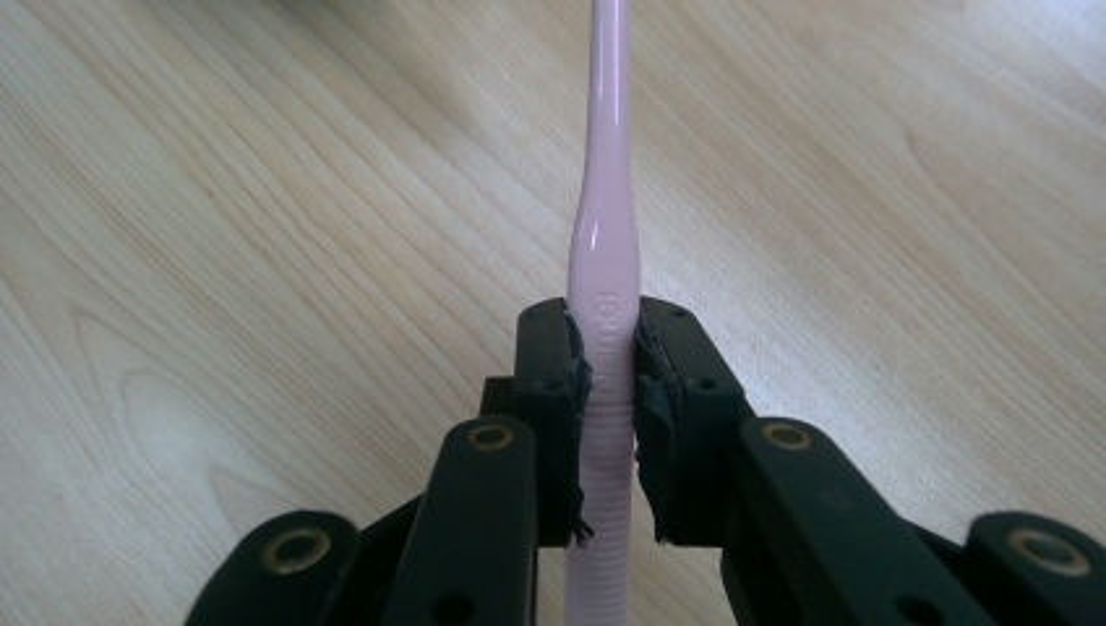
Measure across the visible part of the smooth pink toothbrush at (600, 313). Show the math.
Physical size ~ 1.1 cm
Edges: (572, 313), (637, 313)
Size in pixels = 637 - 572 = 65 px
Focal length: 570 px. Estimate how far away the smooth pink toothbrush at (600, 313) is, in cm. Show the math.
Depth = focal length * physical size / size in pixels = 570 * 1.1 / 65 = 9.6 cm
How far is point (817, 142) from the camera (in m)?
0.186
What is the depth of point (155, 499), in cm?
17.3
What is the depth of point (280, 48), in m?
0.199
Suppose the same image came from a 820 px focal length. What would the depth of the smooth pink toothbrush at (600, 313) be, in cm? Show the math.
Depth = focal length * physical size / size in pixels = 820 * 1.1 / 65 = 13.9 cm
